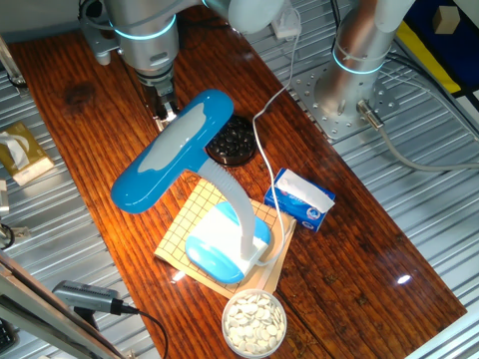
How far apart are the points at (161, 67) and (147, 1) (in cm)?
13.2
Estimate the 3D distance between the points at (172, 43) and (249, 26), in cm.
14.6
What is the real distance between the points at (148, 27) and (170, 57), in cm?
8.2
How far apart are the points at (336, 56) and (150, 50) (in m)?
0.540
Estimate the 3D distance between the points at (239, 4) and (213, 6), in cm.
5.4
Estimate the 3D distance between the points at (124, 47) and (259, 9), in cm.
22.2
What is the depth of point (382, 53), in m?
1.025
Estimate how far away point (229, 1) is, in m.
0.612
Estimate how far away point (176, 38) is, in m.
0.730
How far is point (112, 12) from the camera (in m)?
0.644
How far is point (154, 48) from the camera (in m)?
0.699
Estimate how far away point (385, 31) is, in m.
0.961
